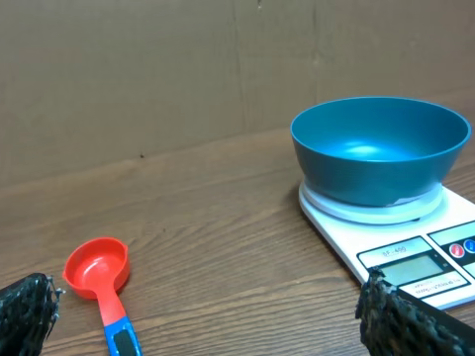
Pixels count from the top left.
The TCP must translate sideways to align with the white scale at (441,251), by 20.5cm right.
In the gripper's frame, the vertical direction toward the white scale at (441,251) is down.
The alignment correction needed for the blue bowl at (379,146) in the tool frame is 21.2cm right and 6.8cm down.
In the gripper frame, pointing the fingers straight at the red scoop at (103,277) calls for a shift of 10.9cm left and 16.4cm down.
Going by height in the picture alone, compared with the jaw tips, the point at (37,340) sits lower.
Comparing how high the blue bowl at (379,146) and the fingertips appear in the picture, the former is higher.
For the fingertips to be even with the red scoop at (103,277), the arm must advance 18.0cm.
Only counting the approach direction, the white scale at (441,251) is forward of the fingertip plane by 15.4cm.
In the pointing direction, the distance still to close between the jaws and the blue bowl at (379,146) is 30.8cm.
